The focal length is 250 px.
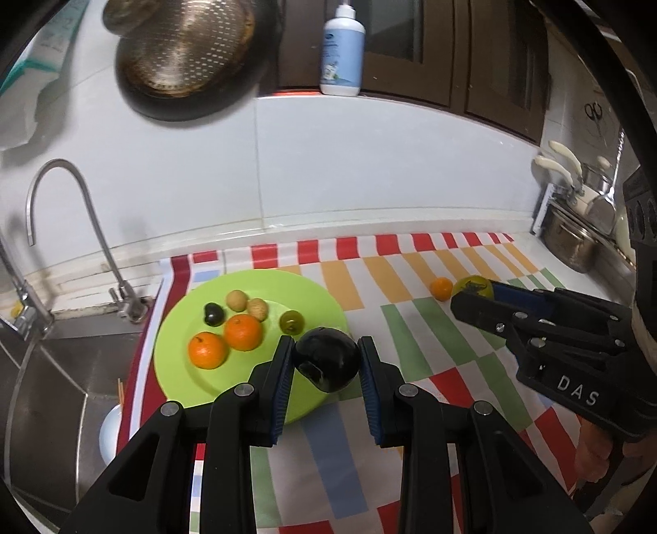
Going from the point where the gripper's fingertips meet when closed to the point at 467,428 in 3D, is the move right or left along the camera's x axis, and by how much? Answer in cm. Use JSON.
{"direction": "right", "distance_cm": 4.5}

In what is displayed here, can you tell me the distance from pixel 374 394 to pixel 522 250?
0.588 metres

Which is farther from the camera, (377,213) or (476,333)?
(377,213)

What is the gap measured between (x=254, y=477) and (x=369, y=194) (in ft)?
1.335

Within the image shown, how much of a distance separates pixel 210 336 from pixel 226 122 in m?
0.267

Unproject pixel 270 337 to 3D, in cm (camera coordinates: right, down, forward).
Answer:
(-6.1, 6.4, 27.1)

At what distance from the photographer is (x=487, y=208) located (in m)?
0.476

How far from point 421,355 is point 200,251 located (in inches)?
13.51

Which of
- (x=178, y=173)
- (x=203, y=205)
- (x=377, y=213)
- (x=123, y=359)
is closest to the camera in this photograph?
(x=123, y=359)

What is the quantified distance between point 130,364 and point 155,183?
254 mm

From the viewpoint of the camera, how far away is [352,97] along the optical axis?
0.945 feet

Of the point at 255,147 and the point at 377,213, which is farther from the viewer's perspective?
the point at 377,213

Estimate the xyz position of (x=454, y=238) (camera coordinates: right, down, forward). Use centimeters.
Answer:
(25.8, -8.1, 45.5)

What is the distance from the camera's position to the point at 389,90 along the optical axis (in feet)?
1.116

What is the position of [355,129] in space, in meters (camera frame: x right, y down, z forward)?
(0.044, -0.217, 0.318)

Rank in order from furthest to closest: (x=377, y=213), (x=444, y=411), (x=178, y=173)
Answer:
(x=377, y=213), (x=178, y=173), (x=444, y=411)

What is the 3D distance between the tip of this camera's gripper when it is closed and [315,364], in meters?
0.031

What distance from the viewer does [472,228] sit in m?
0.474

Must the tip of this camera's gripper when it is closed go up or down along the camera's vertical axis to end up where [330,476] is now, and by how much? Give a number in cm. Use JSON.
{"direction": "down", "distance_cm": 12.7}

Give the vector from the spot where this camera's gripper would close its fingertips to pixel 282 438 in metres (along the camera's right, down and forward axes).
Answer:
(-0.037, 0.105, 0.056)

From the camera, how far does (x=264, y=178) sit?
33.5 cm

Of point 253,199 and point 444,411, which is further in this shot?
point 253,199

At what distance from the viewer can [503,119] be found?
0.398 meters

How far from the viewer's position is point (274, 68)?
0.281 m

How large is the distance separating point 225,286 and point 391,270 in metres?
0.244

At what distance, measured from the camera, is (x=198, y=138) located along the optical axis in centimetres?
26.9

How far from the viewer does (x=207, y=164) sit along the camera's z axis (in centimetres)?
29.7
